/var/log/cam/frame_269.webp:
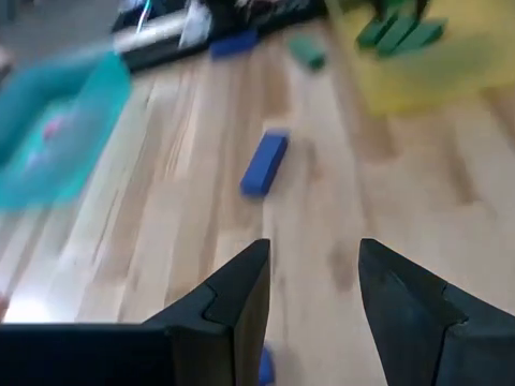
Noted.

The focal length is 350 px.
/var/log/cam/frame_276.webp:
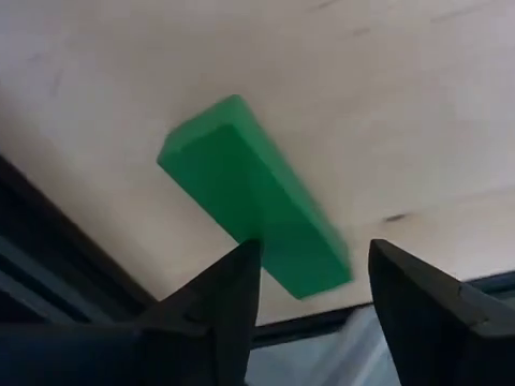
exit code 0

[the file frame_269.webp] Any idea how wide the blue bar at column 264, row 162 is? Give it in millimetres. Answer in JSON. {"answer_mm": 29}
